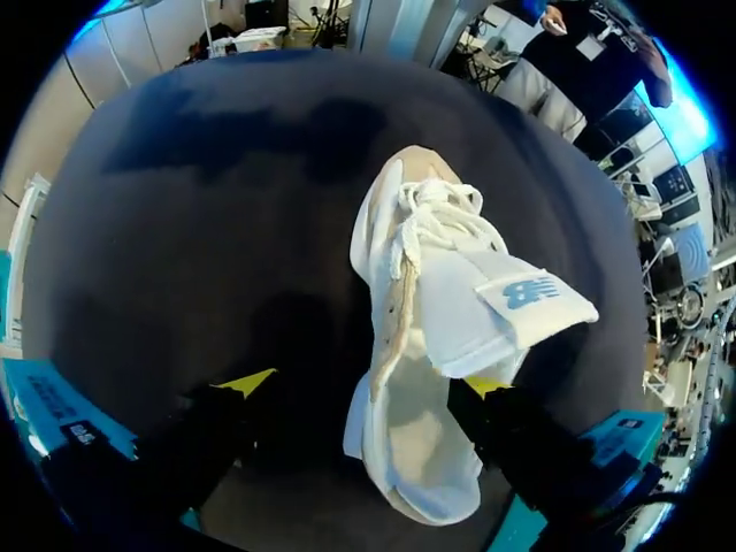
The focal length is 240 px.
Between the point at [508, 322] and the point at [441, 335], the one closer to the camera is the point at [508, 322].
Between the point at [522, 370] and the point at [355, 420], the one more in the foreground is the point at [355, 420].
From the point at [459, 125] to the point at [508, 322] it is 34.1 centimetres.
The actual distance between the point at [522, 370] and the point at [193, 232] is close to 38.0 centimetres.
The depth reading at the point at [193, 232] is 19.4 centimetres.
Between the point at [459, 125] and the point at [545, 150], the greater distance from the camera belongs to the point at [545, 150].
